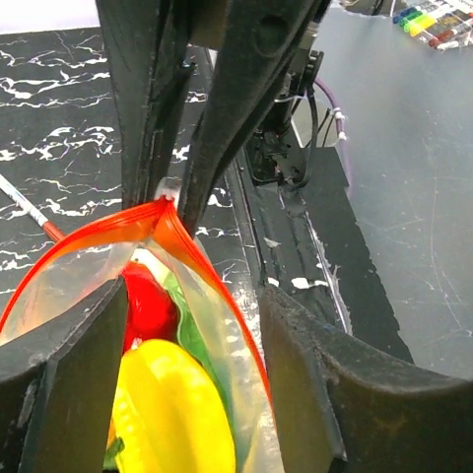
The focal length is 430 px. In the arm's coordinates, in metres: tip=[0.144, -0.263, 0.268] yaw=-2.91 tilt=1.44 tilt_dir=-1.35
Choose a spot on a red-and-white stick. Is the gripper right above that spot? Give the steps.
Red-and-white stick: at (27, 204)
Going straight down, the gripper lands at: (173, 423)
Offset right in the picture ≈ -0.171 m
Offset up in the picture ≈ 0.224 m
Picture right, in the arm's axes = (cos(yaw), sin(yaw)) = (cos(-2.91), sin(-2.91)) = (-0.973, -0.230)
Picture up, in the arm's axes = (-sin(yaw), cos(yaw)) = (0.230, -0.973)
Move = offset right × picture right + offset up × picture up = -0.171 × (-0.973, -0.230) + 0.224 × (0.230, -0.973) = (0.218, -0.179) m
New position = tip + move = (0.144, -0.263) + (0.218, -0.179) = (0.362, -0.442) m
Length of the move = √(0.218² + (-0.179)²) = 0.282 m
Lined up (within 0.02 m)? 0.282 ≥ 0.02, so no
